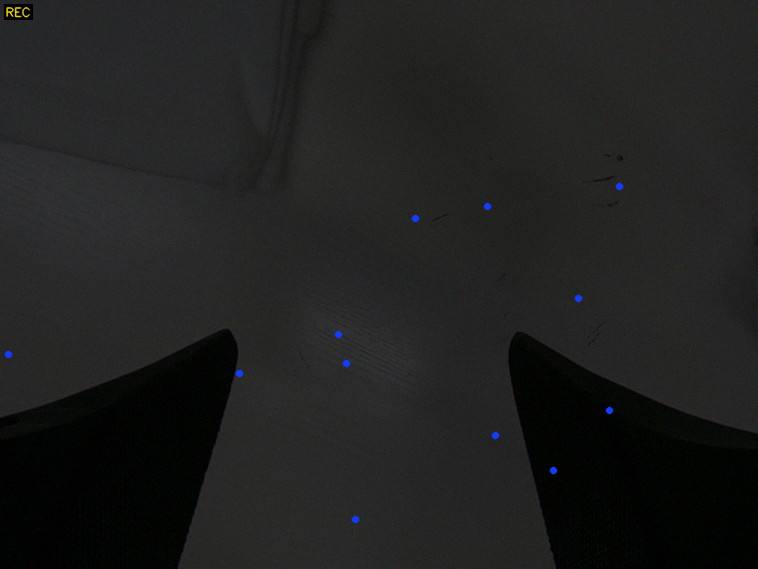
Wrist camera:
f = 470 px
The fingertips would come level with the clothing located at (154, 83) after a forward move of 0.09 m.
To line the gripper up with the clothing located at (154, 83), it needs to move 0.08 m left.
